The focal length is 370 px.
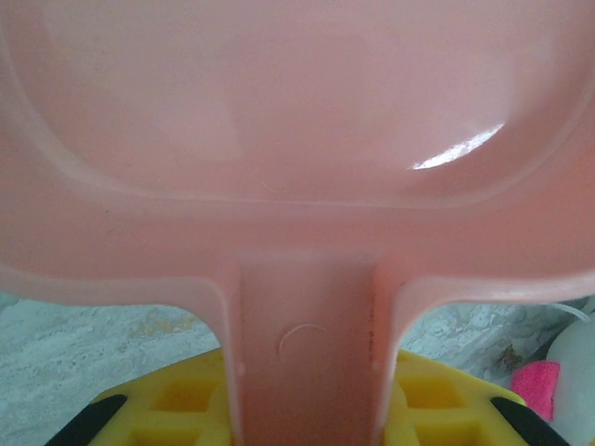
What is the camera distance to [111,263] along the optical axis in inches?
2.10

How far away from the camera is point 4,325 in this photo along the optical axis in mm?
254

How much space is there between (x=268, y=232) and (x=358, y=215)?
0.066 ft

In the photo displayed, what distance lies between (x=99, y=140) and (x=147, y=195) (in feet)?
0.051

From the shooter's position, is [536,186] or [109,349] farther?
[109,349]

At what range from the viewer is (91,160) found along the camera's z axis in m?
0.079

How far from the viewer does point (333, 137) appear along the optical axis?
0.079 metres

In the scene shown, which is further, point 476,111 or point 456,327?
point 456,327

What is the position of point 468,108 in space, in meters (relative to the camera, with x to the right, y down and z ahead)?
(0.036, -0.025, 0.078)

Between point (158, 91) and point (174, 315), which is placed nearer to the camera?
point (158, 91)

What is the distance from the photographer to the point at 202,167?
0.266 ft

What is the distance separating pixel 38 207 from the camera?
66 millimetres

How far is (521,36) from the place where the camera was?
7.4cm

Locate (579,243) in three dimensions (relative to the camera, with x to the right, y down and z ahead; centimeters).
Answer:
(4.5, 0.3, 5.9)

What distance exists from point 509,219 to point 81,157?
0.090 meters

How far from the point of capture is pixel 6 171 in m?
0.068

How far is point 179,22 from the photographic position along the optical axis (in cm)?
7.2

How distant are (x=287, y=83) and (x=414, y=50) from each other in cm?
2.7

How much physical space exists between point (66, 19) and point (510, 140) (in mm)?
95

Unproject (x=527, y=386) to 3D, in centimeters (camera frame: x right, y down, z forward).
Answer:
(15.4, 11.2, 24.7)

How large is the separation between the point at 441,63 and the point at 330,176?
33 mm
